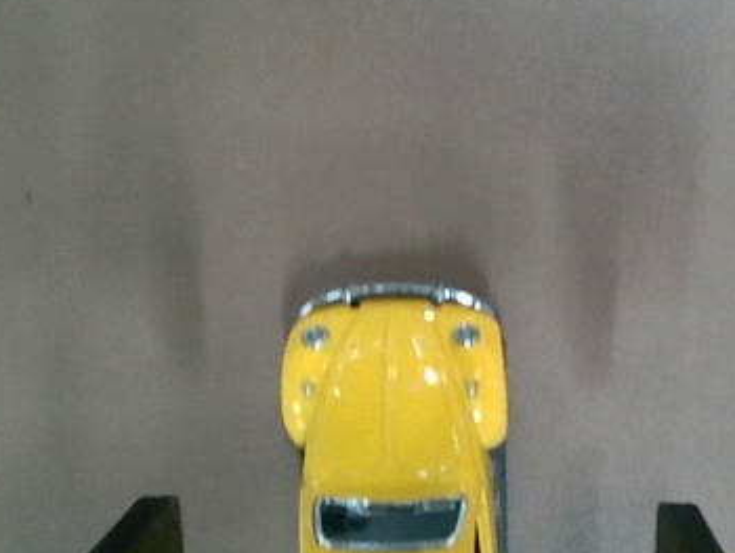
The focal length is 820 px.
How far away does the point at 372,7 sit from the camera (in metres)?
0.158

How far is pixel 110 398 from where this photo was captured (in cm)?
18.5

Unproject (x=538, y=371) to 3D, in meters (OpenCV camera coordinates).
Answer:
(0.036, 0.020, 0.170)

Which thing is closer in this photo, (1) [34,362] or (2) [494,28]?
(2) [494,28]

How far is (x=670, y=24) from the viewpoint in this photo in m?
0.150

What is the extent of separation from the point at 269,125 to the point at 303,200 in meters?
0.017

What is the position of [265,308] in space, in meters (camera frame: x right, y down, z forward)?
(-0.021, 0.006, 0.176)

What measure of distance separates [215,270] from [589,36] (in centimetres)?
9.0

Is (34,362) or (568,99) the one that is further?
(34,362)

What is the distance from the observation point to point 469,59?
158 millimetres

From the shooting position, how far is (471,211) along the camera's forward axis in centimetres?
16.4

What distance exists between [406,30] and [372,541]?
96mm

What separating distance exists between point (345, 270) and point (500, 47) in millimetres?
55

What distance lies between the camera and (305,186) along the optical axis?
0.552ft

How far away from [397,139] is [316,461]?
0.064 metres

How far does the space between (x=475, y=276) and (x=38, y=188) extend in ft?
0.301

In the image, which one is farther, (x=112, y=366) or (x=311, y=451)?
(x=112, y=366)

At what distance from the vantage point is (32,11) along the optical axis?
168 millimetres

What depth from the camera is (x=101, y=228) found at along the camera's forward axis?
0.176m

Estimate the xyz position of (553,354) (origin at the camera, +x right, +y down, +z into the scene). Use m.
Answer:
(0.039, 0.016, 0.169)

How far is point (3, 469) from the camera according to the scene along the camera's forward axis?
0.629 ft
